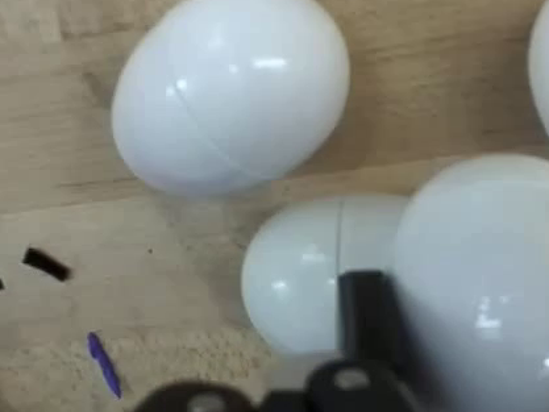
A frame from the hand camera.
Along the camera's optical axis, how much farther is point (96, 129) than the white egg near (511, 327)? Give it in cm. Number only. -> 12.2
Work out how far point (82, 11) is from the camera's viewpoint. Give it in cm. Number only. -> 25.3
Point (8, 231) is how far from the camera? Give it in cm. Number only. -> 29.2
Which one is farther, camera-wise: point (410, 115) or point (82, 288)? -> point (82, 288)
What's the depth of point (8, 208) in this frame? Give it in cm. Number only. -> 28.8
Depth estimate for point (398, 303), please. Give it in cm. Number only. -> 15.8
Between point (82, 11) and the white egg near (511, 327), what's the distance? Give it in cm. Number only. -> 15.3
